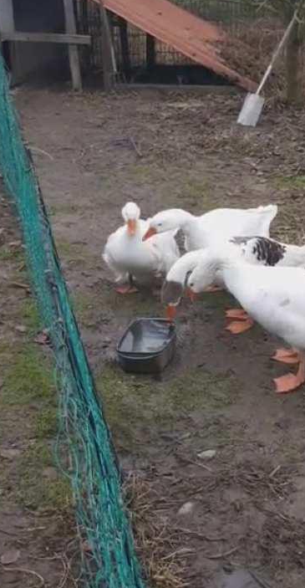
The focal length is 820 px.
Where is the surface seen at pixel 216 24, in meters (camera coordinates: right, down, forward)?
(0.93, -3.91, 11.81)

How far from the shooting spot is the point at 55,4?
1115 cm

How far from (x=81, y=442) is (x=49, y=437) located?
1.31m

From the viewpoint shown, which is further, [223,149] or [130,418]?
[223,149]

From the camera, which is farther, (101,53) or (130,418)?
(101,53)

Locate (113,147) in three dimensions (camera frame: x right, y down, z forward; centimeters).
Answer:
(-39, -147, 820)

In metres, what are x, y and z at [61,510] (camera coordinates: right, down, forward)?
(-0.37, 0.89, 3.36)

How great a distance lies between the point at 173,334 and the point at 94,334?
518 millimetres

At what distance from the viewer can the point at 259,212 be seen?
17.5 feet

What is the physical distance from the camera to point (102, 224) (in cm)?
636

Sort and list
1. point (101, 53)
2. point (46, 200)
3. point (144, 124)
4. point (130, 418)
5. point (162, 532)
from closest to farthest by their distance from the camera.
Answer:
point (162, 532), point (130, 418), point (46, 200), point (144, 124), point (101, 53)

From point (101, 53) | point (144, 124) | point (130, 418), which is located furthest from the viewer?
point (101, 53)

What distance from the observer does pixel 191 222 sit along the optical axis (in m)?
5.12

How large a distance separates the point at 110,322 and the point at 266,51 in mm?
6647

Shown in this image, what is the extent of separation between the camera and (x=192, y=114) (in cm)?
912

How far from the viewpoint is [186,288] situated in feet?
15.6

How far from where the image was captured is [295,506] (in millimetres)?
3377

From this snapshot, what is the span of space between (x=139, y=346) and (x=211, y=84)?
6802 millimetres

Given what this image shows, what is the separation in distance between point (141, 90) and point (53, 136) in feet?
6.99

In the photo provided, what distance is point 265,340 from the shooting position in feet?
15.4

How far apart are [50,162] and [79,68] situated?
338 centimetres

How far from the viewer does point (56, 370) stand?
129 inches

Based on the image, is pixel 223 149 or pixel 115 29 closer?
pixel 223 149
